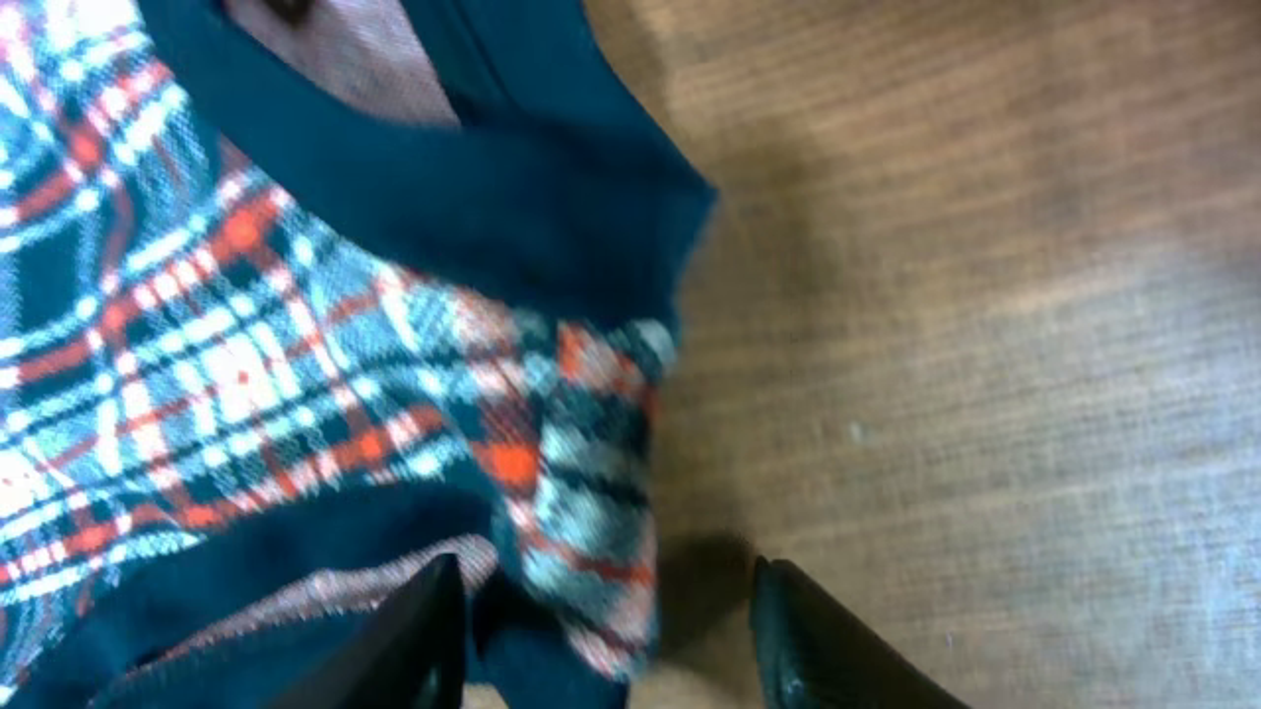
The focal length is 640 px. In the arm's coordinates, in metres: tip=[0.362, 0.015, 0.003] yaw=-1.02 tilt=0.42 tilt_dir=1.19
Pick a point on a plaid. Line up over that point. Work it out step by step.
Plaid: at (247, 371)
Where the gripper would land: (623, 587)
Error right in the image ≈ -0.066 m
Error up in the image ≈ 0.030 m
Image right, in the arm's axes = (cos(yaw), sin(yaw)) = (cos(-1.02), sin(-1.02)) = (0.523, -0.852)
Image up, in the arm's axes = (-sin(yaw), cos(yaw)) = (0.852, 0.523)
Move = error right · image right + error up · image up = -0.066 · (0.523, -0.852) + 0.030 · (0.852, 0.523) = (-0.009, 0.072) m
Goal = tip + move = (0.362, 0.015) + (-0.009, 0.072) = (0.353, 0.087) m
Length of the move = √((-0.009)² + 0.072²) = 0.073 m
Lined up to begin with (within 0.02 m)? 0.073 ≥ 0.02, so no
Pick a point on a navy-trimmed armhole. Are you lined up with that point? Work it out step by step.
Navy-trimmed armhole: at (540, 203)
Where the gripper would land: (623, 587)
Error right in the image ≈ -0.008 m
Error up in the image ≈ 0.055 m
Image right, in the arm's axes = (cos(yaw), sin(yaw)) = (cos(-1.02), sin(-1.02)) = (0.523, -0.852)
Image up, in the arm's axes = (-sin(yaw), cos(yaw)) = (0.852, 0.523)
Move = error right · image right + error up · image up = -0.008 · (0.523, -0.852) + 0.055 · (0.852, 0.523) = (0.043, 0.036) m
Goal = tip + move = (0.362, 0.015) + (0.043, 0.036) = (0.405, 0.051) m
Length of the move = √(0.043² + 0.036²) = 0.056 m
Lined up (within 0.02 m)? 0.056 ≥ 0.02, so no
